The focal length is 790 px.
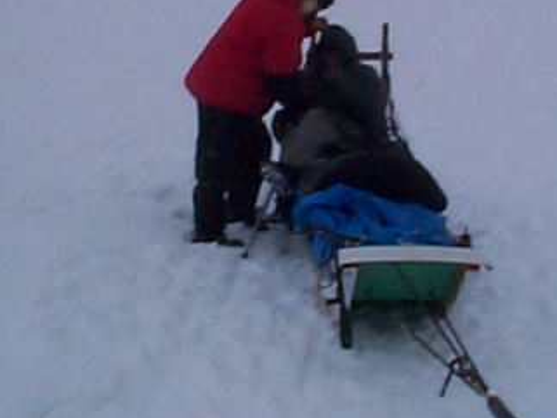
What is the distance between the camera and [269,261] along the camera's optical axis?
14.4 ft

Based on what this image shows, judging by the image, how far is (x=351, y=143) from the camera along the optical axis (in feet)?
13.5

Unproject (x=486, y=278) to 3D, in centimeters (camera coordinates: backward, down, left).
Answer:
(-426, 37, -112)

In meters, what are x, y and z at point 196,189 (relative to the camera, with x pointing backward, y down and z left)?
(-4.56, -0.11, 0.47)

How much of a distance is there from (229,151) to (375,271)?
1.46m

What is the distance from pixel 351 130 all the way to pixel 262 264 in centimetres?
87

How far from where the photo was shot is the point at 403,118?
7.78 metres

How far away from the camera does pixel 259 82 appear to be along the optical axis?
4337mm

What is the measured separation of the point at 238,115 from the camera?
4.38 metres

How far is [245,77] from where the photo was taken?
4.30 m

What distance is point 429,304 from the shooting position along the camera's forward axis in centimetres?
361

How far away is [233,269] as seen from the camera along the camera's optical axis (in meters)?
4.30

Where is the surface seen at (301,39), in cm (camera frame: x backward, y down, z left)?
(-418, -92, -12)

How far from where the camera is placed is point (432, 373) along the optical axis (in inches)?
135
